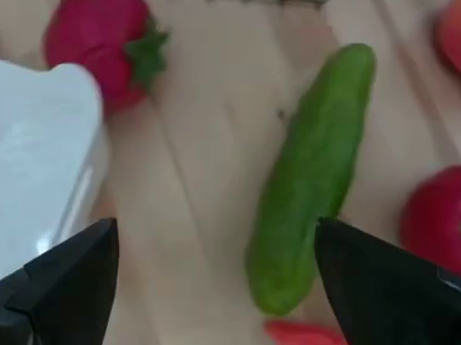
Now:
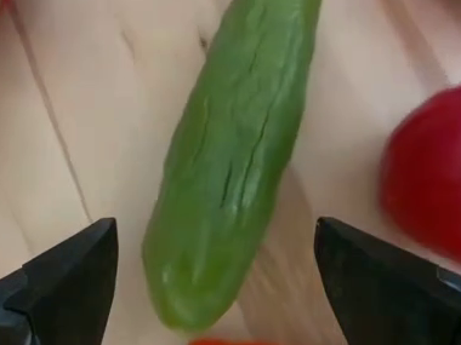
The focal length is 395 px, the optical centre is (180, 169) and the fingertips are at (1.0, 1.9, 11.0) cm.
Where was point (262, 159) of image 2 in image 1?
[329, 209]
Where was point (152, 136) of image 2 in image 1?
[244, 183]
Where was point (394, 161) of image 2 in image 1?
[412, 215]
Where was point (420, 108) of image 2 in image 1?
[432, 180]
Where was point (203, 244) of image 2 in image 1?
[288, 264]
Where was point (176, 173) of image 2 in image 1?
[270, 217]
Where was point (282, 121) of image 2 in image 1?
[340, 185]
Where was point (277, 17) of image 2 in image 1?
[341, 113]
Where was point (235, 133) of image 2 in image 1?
[311, 193]
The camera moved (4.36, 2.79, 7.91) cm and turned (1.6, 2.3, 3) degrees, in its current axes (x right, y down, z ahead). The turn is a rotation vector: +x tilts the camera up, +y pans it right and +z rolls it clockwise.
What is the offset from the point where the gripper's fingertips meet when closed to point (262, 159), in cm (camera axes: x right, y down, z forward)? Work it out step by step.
Match in image 1: (329, 209)
Lens distortion: small
Corrected for the turn = (329, 209) rotated by (-1.6, -2.3, -3) degrees = (314, 212)
Parallax in y = 212 - 159 = 53 px
Pixels from centre = 212 - 169 = 43 px
Depth = (focal length * move down - pixels from centre * move ahead) / parallax = (395 * 2.79 - 43 * 7.91) / 53 = (1102.05 - 340.13) / 53 = 761.92 / 53 = 14.4 cm
Right of the camera = (x - centre x) * depth / focal length = (262 - 180) * 14.4 / 395 = 3.0 cm
Down from the camera = (y - centre y) * depth / focal length = (159 - 169) * 14.4 / 395 = -0.4 cm
Offset = (right, down, depth) - fingertips = (3.0, -0.4, 14.4) - (1.0, 1.9, 11.0) = (2.0, -2.3, 3.4) cm
Is that point where the fingertips would close? no
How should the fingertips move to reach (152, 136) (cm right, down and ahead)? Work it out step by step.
Match in image 1: (244, 183)
Lens distortion: small
Corrected for the turn = (244, 183) rotated by (-1.6, -2.3, -3) degrees = (229, 191)
Parallax in x = 229 - 152 = 77 px
Pixels from centre = 229 - 180 = 49 px
Depth = (focal length * move right - pixels from centre * move ahead) / parallax = (395 * 4.36 - 49 * 7.91) / 77 = (1722.2 - 387.59) / 77 = 1334.61 / 77 = 17.3 cm
Right of the camera = (x - centre x) * depth / focal length = (152 - 180) * 17.3 / 395 = -1.2 cm
Down from the camera = (y - centre y) * depth / focal length = (136 - 169) * 17.3 / 395 = -1.4 cm
Offset = (right, down, depth) - fingertips = (-1.2, -1.4, 17.3) - (1.0, 1.9, 11.0) = (-2.2, -3.3, 6.3) cm
Is that point where the fingertips would close? no
